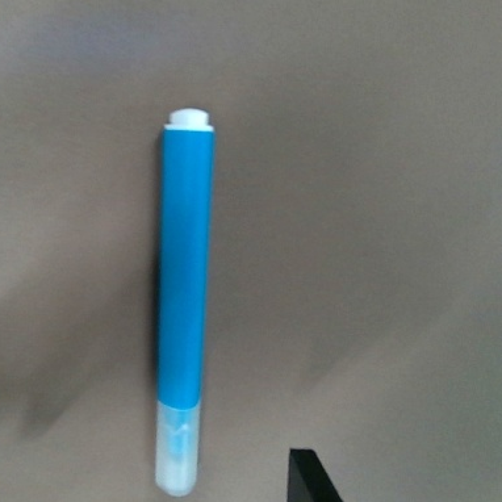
From the image, estimate how long the blue marker really is. In centimetres, please.
Answer:
Approx. 13.8 cm.
Is the breadth of the blue marker smaller than 3.6 cm?
Answer:
Yep.
What's the z-distance of the blue marker from the camera, in centimetres?
Answer:
Approx. 16.8 cm.
